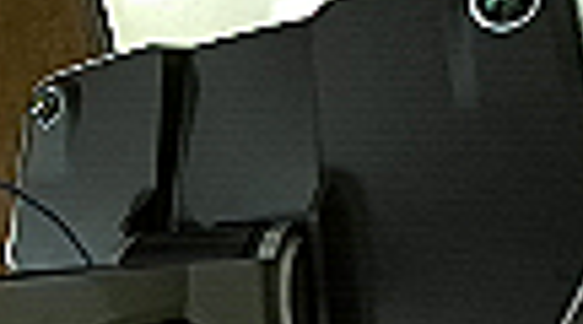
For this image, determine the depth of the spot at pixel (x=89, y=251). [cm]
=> About 53.7 cm
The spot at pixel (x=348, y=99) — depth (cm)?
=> About 45.5 cm
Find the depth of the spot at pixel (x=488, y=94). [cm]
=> About 42.1 cm
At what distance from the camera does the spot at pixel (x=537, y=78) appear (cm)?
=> About 41.0 cm
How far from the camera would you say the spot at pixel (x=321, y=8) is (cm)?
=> About 48.7 cm
